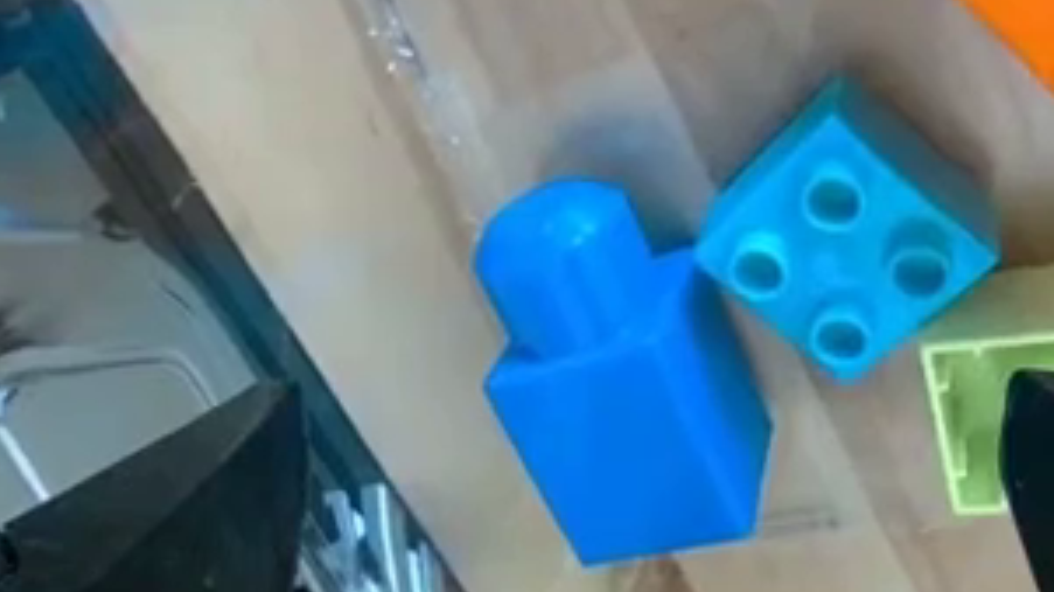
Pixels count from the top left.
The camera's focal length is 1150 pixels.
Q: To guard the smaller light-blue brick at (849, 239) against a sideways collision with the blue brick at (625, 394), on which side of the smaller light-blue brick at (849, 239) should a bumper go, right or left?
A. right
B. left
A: B. left
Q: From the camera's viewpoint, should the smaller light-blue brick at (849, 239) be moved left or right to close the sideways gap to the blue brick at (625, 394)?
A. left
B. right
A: A. left
